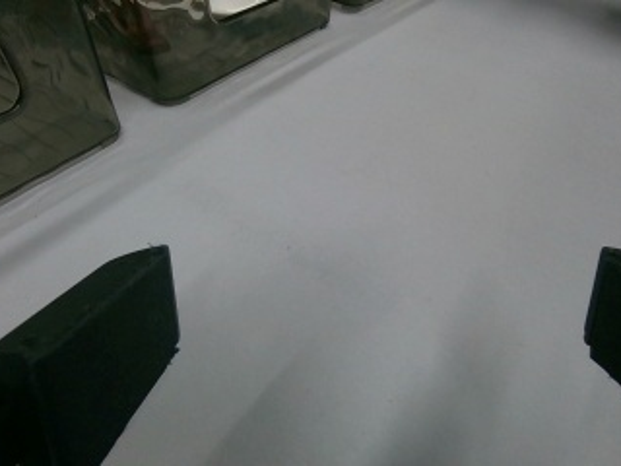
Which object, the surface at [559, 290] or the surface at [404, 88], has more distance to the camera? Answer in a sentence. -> Seen from the camera, of the surface at [559, 290] and the surface at [404, 88] the further one is the surface at [404, 88].
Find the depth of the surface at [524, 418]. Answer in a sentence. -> From the lens, the surface at [524, 418] is about 4.9 inches away.
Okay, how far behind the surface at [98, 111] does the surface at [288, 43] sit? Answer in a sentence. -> The range offset of the surface at [288, 43] beyond the surface at [98, 111] is 3.5 inches.
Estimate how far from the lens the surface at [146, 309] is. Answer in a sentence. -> The distance between the lens and the surface at [146, 309] is 2.9 inches.
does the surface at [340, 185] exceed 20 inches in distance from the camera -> no
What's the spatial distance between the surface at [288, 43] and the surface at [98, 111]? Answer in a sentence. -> distance from the surface at [288, 43] to the surface at [98, 111] is roughly 5.4 inches
